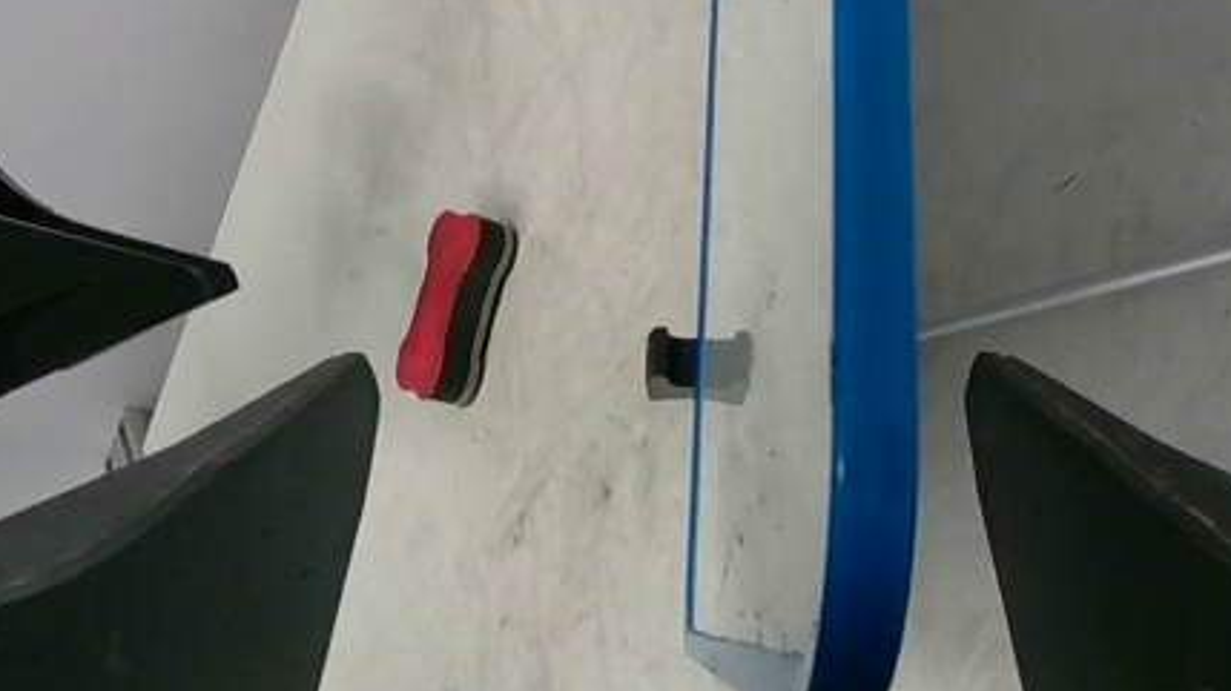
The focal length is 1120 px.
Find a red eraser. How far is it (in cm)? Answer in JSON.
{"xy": [466, 248], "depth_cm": 41.8}
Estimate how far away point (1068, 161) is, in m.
0.241
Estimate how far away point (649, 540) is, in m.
0.323
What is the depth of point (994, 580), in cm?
23.3
